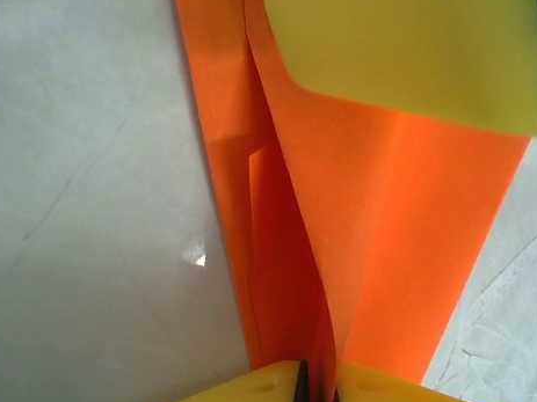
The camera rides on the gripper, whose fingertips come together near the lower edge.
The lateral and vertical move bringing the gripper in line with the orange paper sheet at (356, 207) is 0.01 metres right and 0.03 metres up.
